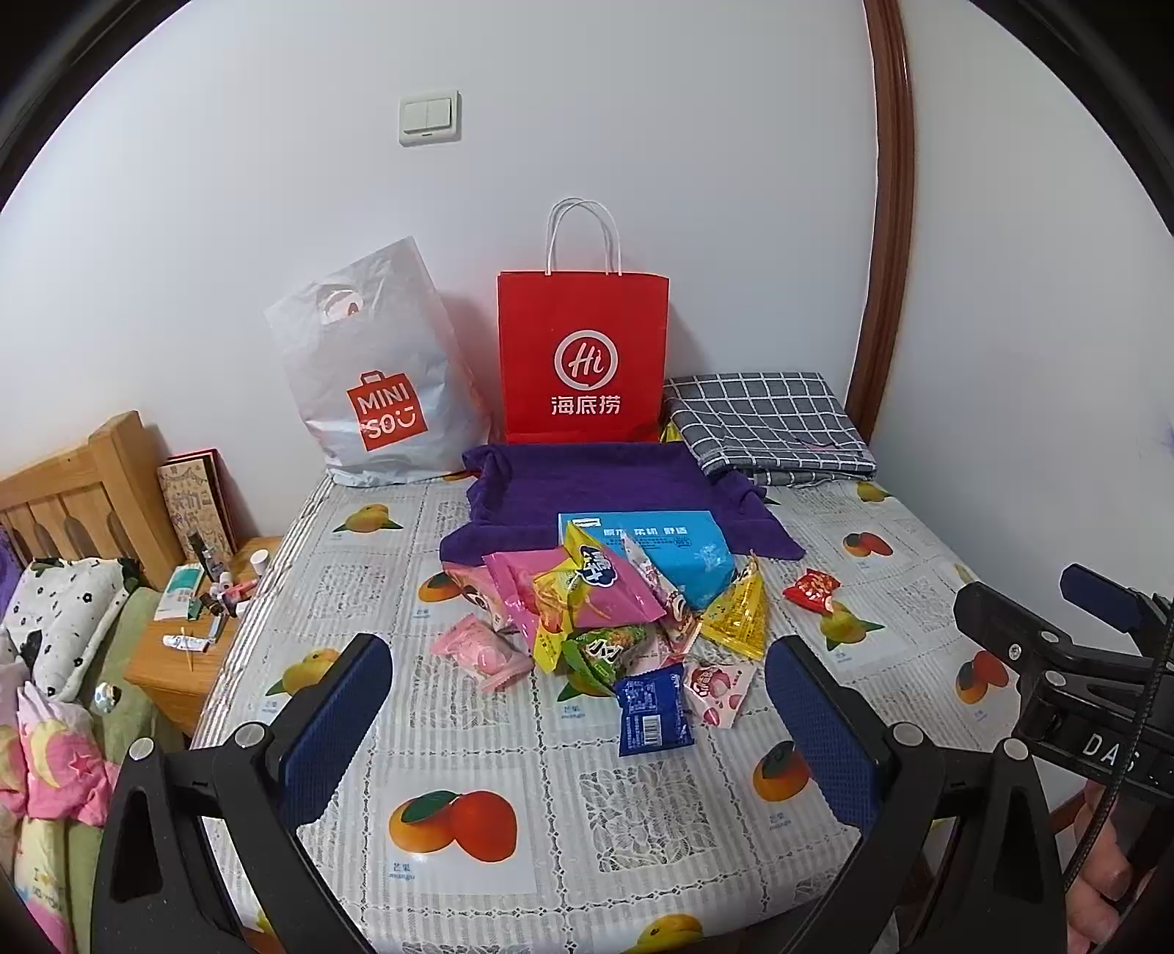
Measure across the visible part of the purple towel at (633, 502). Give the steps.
Physical size ≈ 34.4 cm
Edge pixels: (470, 505), (761, 500)
Size in the image = √((761 − 470)² + (505 − 500)²) = 291 px
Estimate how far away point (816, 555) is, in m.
0.476
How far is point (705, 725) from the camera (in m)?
0.298
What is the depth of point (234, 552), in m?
0.700
